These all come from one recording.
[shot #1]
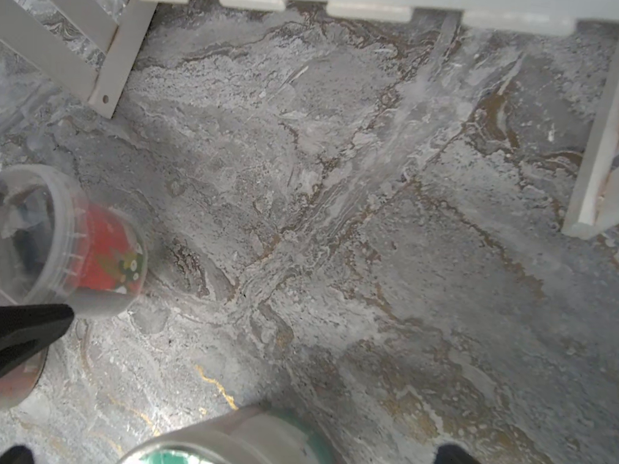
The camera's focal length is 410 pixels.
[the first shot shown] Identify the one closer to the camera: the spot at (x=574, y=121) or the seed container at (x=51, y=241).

The seed container at (x=51, y=241)

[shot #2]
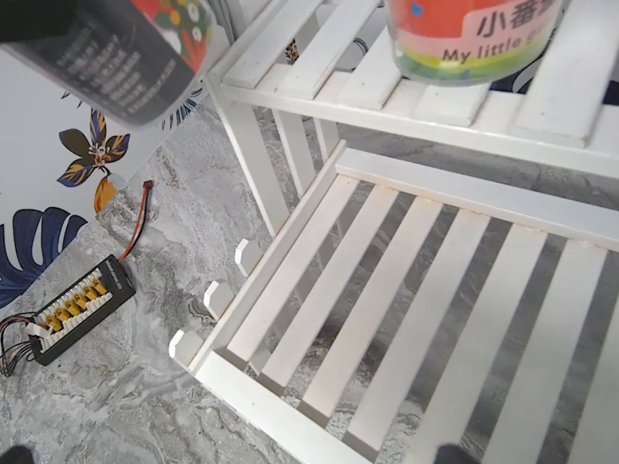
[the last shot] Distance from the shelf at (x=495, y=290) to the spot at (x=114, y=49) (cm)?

~25.1 cm

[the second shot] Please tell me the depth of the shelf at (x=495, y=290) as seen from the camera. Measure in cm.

~27.8 cm

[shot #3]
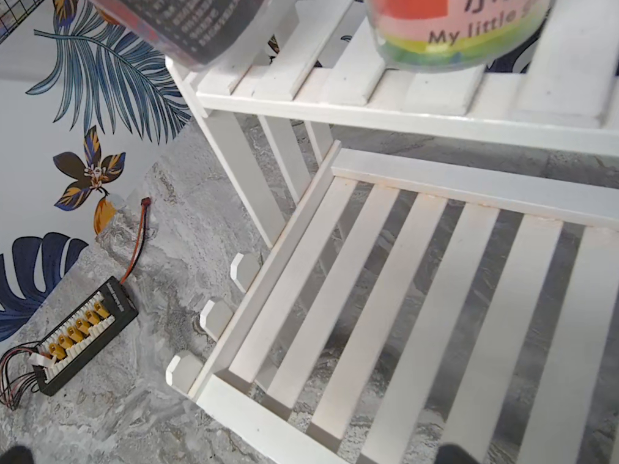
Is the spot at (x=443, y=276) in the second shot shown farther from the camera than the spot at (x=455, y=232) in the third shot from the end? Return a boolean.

True

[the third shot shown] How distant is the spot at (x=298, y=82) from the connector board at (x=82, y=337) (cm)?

~43.4 cm

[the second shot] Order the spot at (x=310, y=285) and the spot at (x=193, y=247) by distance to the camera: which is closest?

The spot at (x=310, y=285)

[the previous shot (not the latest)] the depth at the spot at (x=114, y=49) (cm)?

~11.6 cm

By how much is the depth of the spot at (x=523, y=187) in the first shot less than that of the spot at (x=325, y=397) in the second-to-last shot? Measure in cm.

3.7 cm

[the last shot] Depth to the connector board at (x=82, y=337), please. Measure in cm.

~45.8 cm

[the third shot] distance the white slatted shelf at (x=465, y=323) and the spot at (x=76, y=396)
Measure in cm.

~41.3 cm

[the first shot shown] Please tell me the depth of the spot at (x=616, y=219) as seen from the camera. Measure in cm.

~17.8 cm

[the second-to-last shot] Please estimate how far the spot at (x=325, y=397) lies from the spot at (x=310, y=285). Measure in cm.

~10.8 cm

